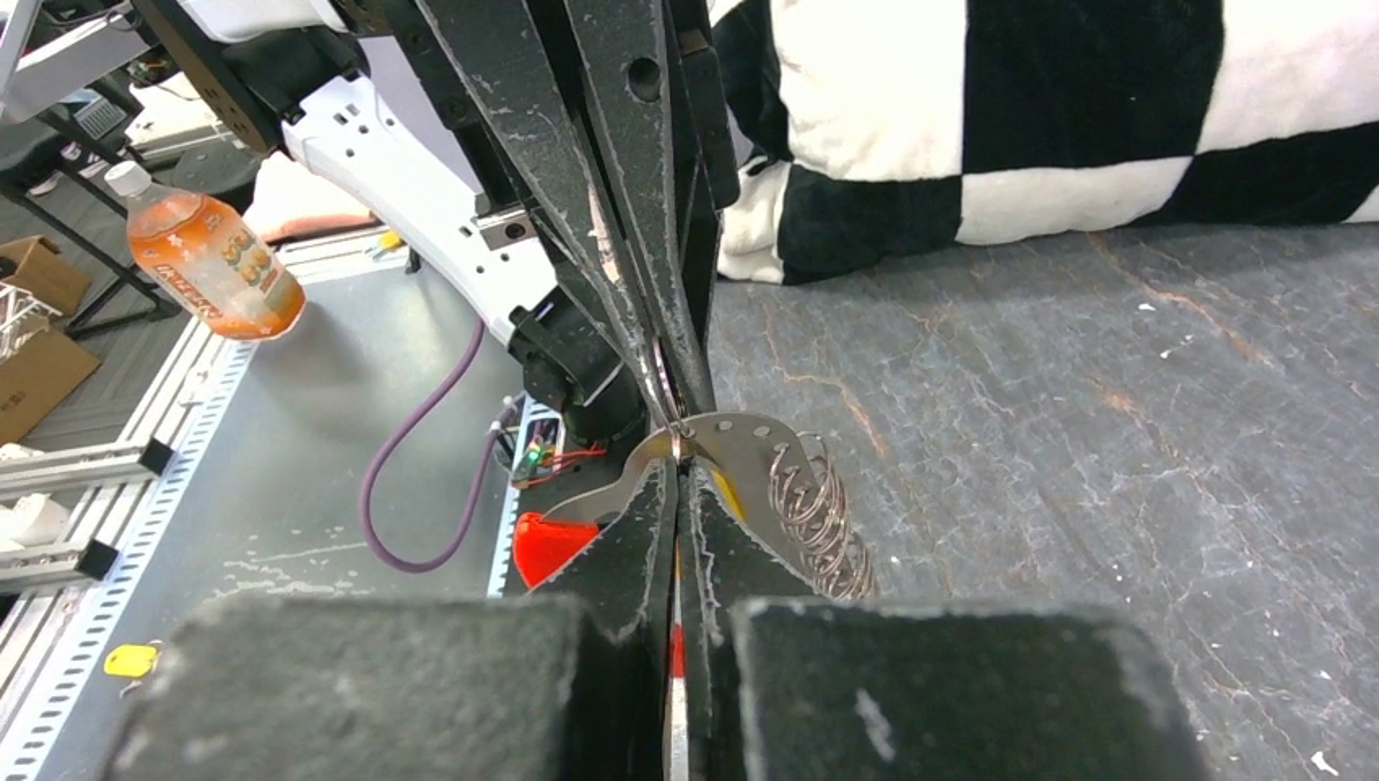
What's the range from the camera to the orange drink bottle?
Options: 67.1 cm | 41.0 cm | 25.0 cm
67.1 cm
Can the hand, opened 4.3 cm, get around the orange drink bottle?
Options: No | Yes
No
